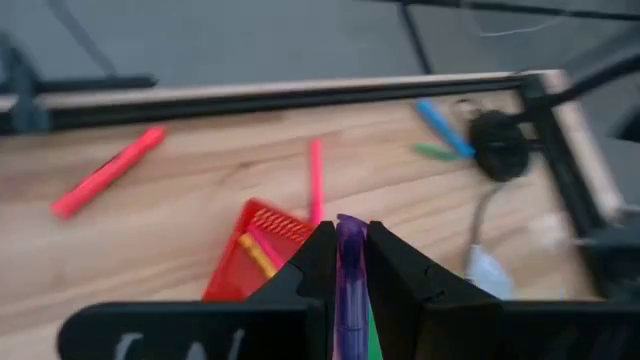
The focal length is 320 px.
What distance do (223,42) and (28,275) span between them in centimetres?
132.3

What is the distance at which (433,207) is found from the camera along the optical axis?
482 millimetres

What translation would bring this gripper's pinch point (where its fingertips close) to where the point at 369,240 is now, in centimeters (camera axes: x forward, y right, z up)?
(-1.8, 0.3, 0.3)

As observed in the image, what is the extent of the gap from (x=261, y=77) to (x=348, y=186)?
1.134 meters

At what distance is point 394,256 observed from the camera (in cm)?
7.8

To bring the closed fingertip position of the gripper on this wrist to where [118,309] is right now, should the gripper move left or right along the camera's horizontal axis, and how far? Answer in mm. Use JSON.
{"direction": "left", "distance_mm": 32}

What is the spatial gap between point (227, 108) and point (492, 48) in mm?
2320

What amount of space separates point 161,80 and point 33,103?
106.1 cm

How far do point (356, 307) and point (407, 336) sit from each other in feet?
0.127

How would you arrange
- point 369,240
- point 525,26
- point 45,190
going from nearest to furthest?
point 369,240 < point 45,190 < point 525,26

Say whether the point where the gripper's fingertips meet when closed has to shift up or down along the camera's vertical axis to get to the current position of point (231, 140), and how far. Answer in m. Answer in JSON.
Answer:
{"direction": "up", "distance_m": 0.071}

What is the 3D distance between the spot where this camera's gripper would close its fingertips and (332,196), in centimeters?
31.4

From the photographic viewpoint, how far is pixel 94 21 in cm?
121.2

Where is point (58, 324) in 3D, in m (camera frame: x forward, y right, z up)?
(0.285, -0.235, -0.126)

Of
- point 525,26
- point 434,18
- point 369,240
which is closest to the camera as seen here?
point 369,240

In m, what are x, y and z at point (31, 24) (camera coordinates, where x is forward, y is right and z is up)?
(1.127, -1.021, 0.556)

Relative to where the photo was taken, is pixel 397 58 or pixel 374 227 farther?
pixel 397 58

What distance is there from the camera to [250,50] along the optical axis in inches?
56.75

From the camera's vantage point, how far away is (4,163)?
0.989 feet

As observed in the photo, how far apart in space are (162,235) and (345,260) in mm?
293

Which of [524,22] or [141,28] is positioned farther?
[524,22]

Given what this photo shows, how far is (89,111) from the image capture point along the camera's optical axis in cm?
32.9

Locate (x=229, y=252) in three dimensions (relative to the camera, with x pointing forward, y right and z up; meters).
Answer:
(0.322, -0.093, -0.069)

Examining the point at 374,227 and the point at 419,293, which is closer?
the point at 419,293

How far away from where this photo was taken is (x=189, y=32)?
53.16 inches

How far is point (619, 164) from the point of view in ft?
7.829

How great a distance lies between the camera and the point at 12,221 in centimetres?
29.3
